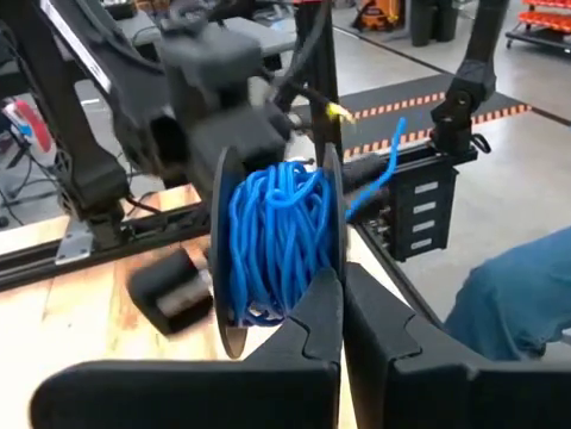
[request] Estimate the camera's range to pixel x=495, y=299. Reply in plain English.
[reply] Around 54.7 centimeters.
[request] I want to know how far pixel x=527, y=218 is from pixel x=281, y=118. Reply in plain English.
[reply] Around 178.4 centimeters.
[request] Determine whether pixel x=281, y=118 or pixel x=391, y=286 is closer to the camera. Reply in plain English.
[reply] Closer: pixel x=281, y=118
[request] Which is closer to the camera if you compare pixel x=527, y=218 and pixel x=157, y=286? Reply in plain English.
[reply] I'd say pixel x=157, y=286.
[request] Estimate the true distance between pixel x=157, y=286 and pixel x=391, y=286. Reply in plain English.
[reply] Roughly 33.4 centimeters.
